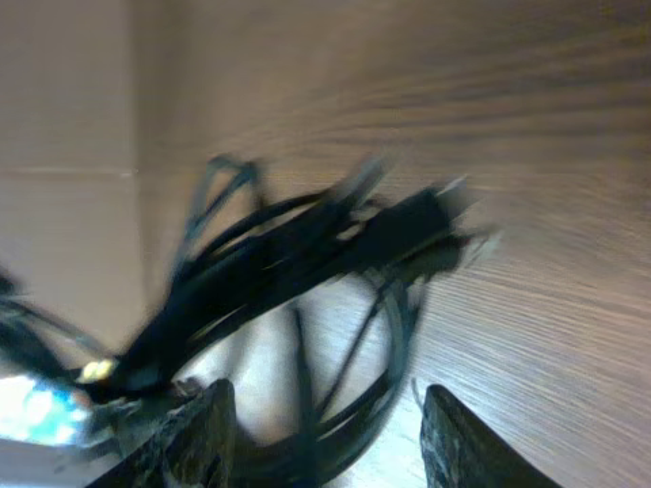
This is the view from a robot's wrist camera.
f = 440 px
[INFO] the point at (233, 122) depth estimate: 47.8 cm
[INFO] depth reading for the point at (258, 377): 47.6 cm
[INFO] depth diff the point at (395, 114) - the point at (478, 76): 5.2 cm
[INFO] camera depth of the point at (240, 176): 47.4 cm
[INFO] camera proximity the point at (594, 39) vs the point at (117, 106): The point at (594, 39)
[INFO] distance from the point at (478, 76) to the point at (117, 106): 89.7 cm
